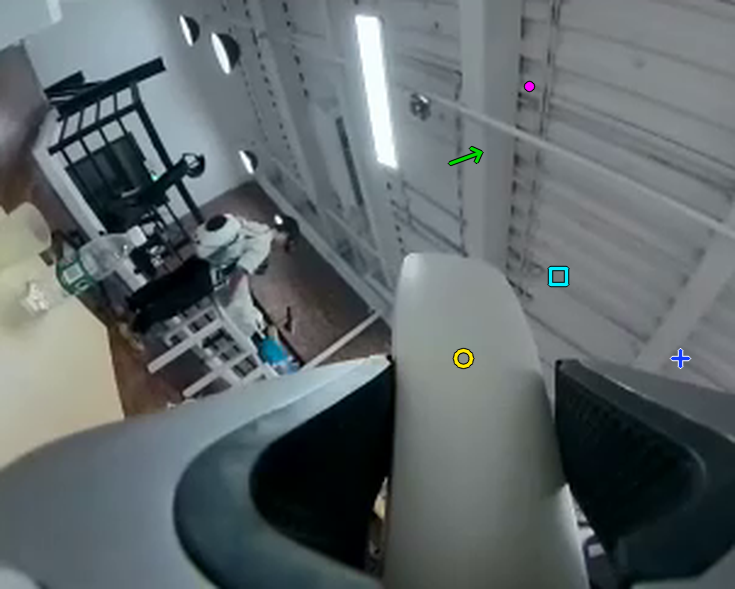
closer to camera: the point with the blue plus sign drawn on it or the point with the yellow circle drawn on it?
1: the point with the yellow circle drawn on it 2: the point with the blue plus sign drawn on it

1

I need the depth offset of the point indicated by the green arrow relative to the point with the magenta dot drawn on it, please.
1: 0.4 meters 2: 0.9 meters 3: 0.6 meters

1

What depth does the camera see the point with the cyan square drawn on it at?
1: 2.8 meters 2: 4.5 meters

1

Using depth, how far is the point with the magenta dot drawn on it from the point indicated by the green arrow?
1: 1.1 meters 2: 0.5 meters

2

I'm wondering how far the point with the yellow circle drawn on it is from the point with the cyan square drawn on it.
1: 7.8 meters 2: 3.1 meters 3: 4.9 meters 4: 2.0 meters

2

